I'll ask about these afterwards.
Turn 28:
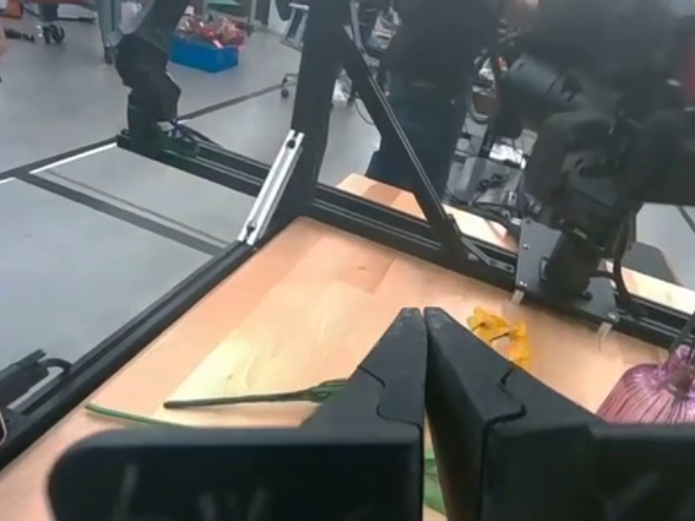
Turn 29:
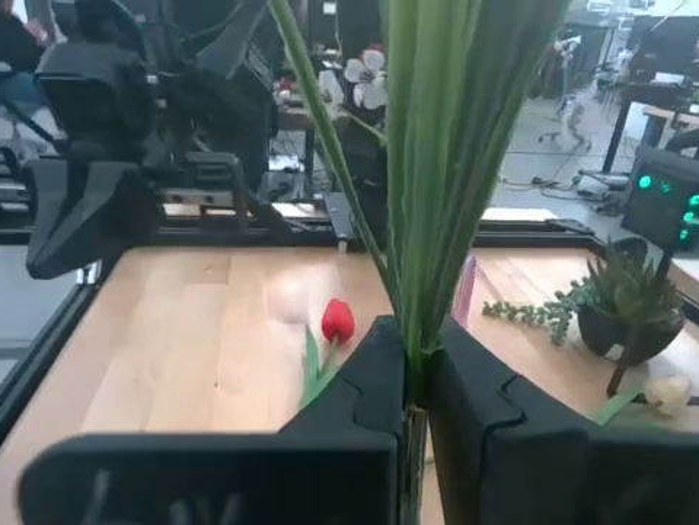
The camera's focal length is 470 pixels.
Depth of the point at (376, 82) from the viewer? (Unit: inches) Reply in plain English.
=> The z-distance from the camera to the point at (376, 82) is 22.3 inches.
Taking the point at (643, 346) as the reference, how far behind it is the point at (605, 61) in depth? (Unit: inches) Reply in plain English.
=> The additional distance from the camera to the point at (605, 61), beyond the point at (643, 346), is 140.3 inches.
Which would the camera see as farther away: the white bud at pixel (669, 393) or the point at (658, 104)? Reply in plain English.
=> Comparing the white bud at pixel (669, 393) with the point at (658, 104), the object at greater depth is the point at (658, 104).
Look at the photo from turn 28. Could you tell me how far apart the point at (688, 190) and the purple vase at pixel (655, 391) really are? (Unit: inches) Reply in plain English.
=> A string stretched from the point at (688, 190) to the purple vase at pixel (655, 391) would measure 5.4 inches.
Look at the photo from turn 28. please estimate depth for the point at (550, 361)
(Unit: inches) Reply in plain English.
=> The point at (550, 361) lies at roughly 18.5 inches from the camera.
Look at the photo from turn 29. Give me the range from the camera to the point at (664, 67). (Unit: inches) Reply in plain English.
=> From the lens, the point at (664, 67) is about 142.0 inches away.
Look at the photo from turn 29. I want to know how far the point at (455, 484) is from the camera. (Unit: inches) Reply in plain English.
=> The point at (455, 484) is at a depth of 2.9 inches.
